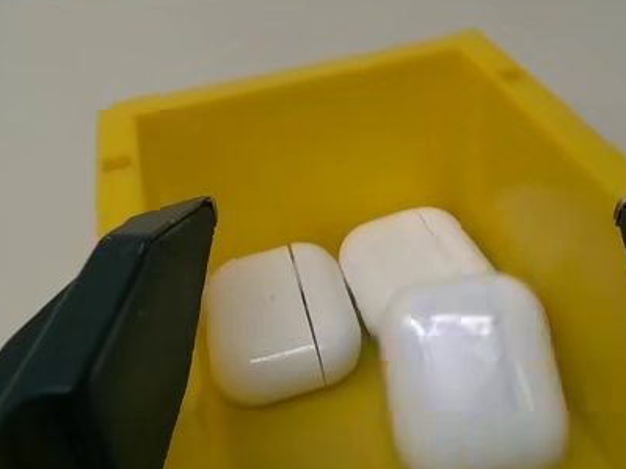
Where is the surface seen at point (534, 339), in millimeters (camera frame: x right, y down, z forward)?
(58, 27, 159)

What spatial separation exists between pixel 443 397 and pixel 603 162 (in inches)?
2.71

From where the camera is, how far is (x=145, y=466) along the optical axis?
0.074 metres

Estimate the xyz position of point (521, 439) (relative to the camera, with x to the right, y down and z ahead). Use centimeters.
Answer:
(5.0, 4.9, 14.8)

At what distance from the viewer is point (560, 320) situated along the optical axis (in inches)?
6.54

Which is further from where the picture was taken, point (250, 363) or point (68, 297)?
point (250, 363)

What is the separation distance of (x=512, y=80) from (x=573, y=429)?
9.7 cm

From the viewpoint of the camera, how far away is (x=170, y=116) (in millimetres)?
167

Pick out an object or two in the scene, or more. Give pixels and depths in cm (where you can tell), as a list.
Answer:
- white case (473,377): 15.4 cm
- yellow bin (549,201)

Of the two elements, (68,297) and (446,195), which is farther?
(446,195)

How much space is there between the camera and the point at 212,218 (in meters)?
0.106

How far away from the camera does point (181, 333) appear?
8.5 cm

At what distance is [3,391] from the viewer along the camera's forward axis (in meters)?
0.063

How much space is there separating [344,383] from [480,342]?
0.149 ft

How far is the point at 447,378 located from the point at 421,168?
72 mm

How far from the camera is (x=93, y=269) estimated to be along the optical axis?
2.89 inches

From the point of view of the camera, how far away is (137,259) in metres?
0.074

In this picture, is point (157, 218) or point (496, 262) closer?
point (157, 218)
